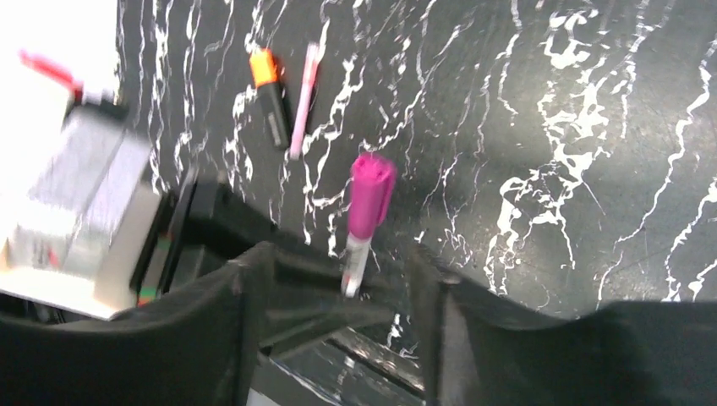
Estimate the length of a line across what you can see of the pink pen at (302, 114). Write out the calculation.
Real size ~ 12.3 cm
Opposite edges: (294, 159), (315, 43)
Size in pixels = sqrt((315 - 294)**2 + (159 - 43)**2) = 118 px
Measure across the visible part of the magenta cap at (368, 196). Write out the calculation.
Real size ~ 1.5 cm
Opposite edges: (350, 195), (390, 198)
Size in pixels = sqrt((390 - 350)**2 + (198 - 195)**2) = 40 px
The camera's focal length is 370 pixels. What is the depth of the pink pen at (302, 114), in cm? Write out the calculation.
Depth = focal length * real size / size in pixels = 370 * 12.3 / 118 = 38.6 cm
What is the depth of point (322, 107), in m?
0.390
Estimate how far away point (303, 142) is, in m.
0.407
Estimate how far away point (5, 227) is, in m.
0.095
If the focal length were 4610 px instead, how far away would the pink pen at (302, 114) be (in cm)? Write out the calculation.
Depth = focal length * real size / size in pixels = 4610 * 12.3 / 118 = 480.5 cm
